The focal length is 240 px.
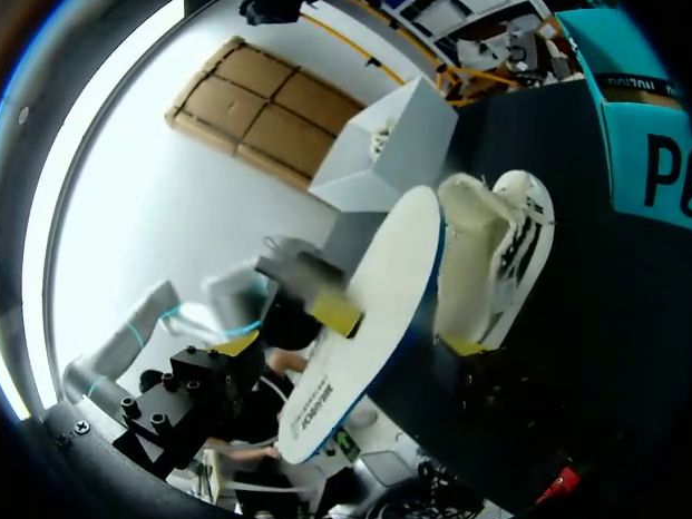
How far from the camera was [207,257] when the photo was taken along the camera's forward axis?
1333 mm

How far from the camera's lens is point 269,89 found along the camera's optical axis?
1.203 m

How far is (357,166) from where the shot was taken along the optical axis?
2.371ft

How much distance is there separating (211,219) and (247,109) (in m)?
0.743

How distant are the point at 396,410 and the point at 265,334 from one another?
0.225 metres

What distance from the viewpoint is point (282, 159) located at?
1.320 meters

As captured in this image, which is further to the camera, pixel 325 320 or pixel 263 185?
pixel 263 185

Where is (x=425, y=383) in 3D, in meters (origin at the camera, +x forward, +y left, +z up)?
(0.284, -0.109, -0.174)

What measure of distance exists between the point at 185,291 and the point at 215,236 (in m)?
0.422

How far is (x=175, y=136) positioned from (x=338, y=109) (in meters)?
1.142

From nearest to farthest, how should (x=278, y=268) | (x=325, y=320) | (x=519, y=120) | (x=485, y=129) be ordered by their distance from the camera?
(x=325, y=320) < (x=278, y=268) < (x=519, y=120) < (x=485, y=129)

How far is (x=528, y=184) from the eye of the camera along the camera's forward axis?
0.195 metres

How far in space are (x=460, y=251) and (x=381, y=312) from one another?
0.164 metres

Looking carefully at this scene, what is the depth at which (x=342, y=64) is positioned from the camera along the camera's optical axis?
142.8 cm

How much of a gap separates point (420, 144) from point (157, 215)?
153.2 cm

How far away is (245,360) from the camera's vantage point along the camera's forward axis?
0.313ft

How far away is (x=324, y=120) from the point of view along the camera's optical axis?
1.383 meters

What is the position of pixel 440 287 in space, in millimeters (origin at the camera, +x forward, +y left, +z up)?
(254, -108, -33)

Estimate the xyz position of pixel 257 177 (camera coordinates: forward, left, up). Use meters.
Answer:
(1.398, 0.574, 0.530)

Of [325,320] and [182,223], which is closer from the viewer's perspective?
[325,320]

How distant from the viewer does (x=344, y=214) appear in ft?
2.452

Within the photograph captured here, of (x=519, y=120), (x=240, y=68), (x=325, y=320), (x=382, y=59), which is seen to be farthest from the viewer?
(x=382, y=59)
